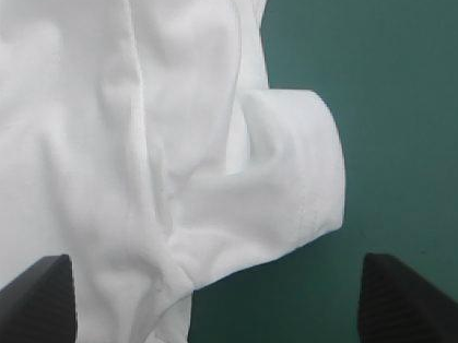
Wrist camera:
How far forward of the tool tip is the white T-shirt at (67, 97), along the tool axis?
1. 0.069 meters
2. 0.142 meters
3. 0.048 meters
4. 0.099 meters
4. 0.099 meters
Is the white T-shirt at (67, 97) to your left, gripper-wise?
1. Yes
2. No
1. Yes
